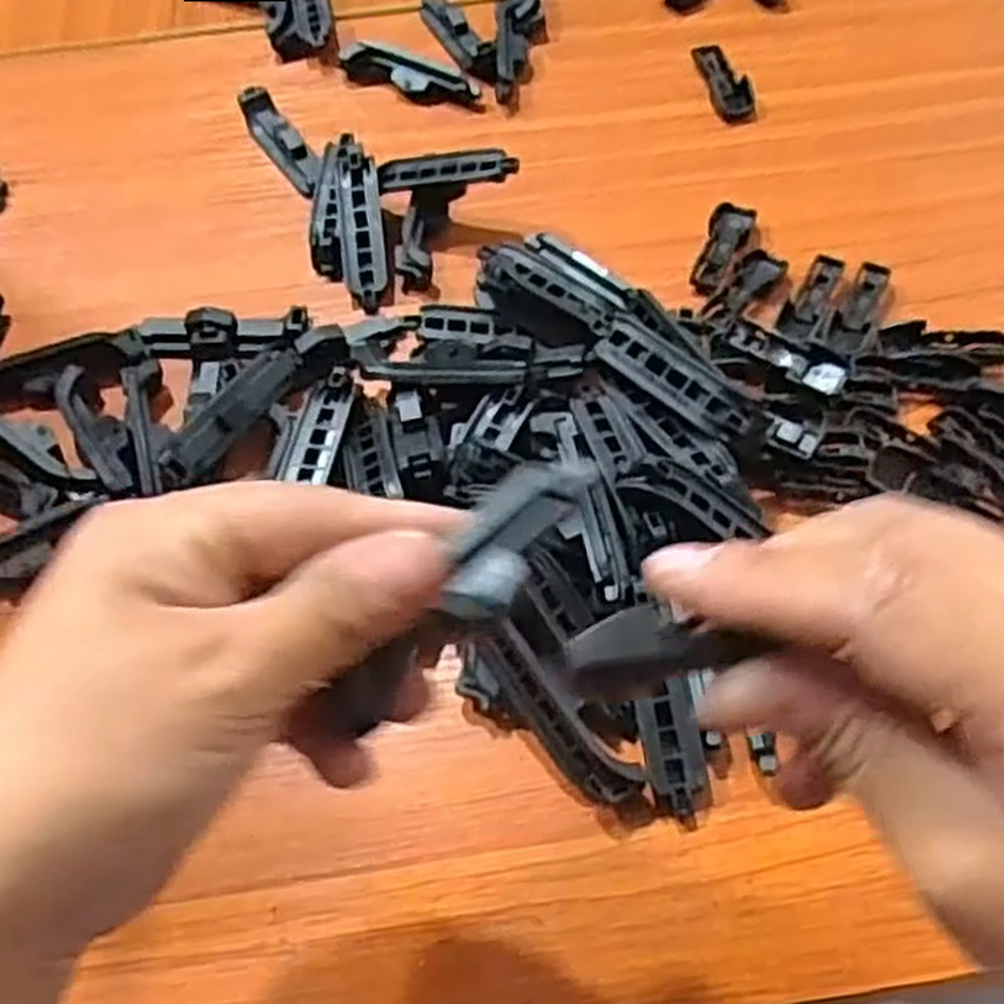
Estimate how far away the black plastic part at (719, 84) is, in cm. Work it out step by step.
Edge pixels: (709, 45), (744, 123)
Real size ≈ 4.2 cm
Size in pixels = sqrt((744 - 709)^2 + (123 - 45)^2) = 85 px
Focal length ≈ 1010 px
Distance from the camera = focal length * real size / size in pixels = 1010 * 4.2 / 85 = 49.9 cm
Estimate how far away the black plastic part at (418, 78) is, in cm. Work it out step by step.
Edge pixels: (339, 53), (481, 99)
Real size ≈ 7.4 cm
Size in pixels = sqrt((481 - 339)^2 + (99 - 53)^2) = 149 px
Distance from the camera = focal length * real size / size in pixels = 1010 * 7.4 / 149 = 50.2 cm
